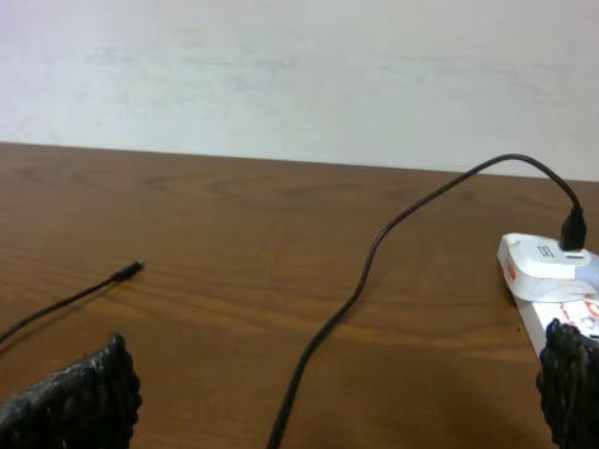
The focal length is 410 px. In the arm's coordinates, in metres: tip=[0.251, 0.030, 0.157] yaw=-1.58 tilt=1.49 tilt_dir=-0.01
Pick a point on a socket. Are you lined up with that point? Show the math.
Socket: at (567, 291)
Where the gripper would land if lowered straight down: below the image
Gap right in the image ~ 0.182 m
Gap up in the image ~ 0.187 m
Image right, in the arm's axes = (cos(yaw), sin(yaw)) = (cos(-1.58), sin(-1.58)) = (-0.009, -1.000)
Image up, in the arm's axes = (-sin(yaw), cos(yaw)) = (1.000, -0.009)
Move = gap right * image right + gap up * image up = 0.182 * (-0.009, -1.000) + 0.187 * (1.000, -0.009) = (0.185, -0.184) m
Target = tip + move = (0.251, 0.030) + (0.185, -0.184) = (0.436, -0.154) m
Length of the move = sqrt(0.185**2 + (-0.184)**2) = 0.261 m
Lined up (within 0.02 m)? 0.261 >= 0.02, so no
